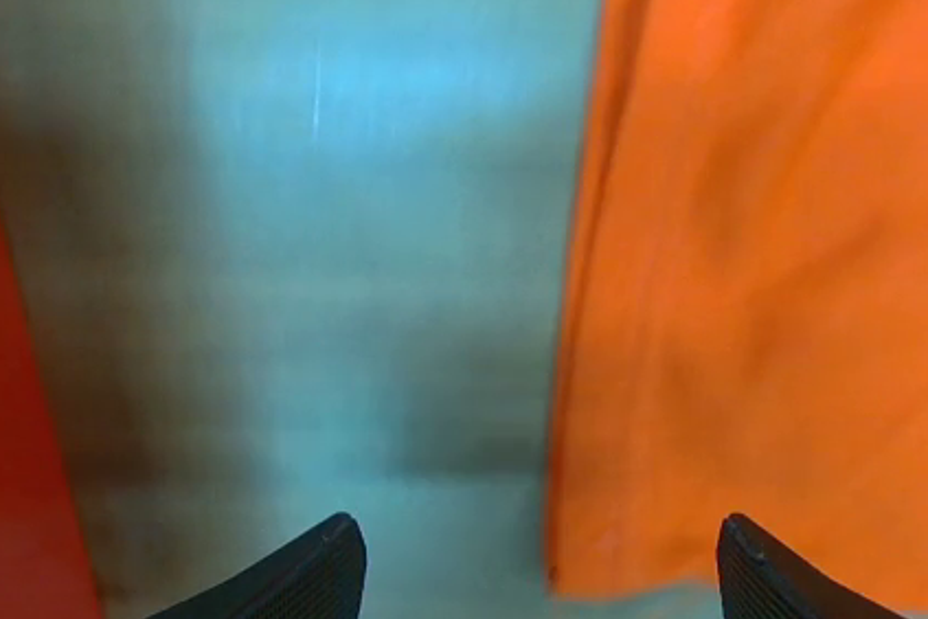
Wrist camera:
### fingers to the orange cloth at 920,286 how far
The distance separating the orange cloth at 920,286 from the fingertips is 10.4cm.

